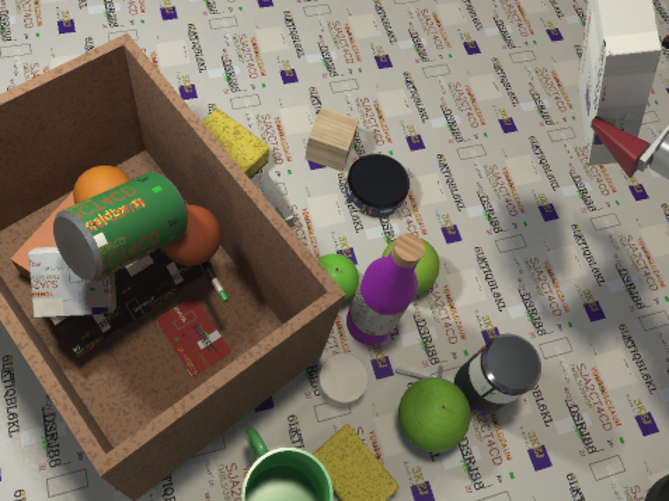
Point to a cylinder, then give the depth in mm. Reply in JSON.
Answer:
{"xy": [342, 379], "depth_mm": 841}

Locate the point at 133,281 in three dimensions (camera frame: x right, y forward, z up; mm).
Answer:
(-226, 801, -34)

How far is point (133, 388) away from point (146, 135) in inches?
12.43

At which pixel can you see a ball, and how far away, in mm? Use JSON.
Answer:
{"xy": [197, 237], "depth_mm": 752}

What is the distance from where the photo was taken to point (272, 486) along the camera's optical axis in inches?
31.70

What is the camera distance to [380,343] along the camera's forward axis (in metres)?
0.89

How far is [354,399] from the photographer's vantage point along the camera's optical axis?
2.734 ft

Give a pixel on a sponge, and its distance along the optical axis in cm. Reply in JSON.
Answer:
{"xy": [355, 473], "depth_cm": 80.2}

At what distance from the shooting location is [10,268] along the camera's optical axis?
86.7cm

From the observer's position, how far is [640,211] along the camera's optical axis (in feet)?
3.35

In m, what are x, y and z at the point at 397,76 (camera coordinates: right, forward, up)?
(0.096, 1.066, 0.266)

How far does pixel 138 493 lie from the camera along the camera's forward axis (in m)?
0.76

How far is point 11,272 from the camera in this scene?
0.86 metres

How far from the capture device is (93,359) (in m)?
0.84

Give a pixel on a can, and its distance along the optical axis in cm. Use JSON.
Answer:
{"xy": [376, 185], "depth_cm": 94.2}
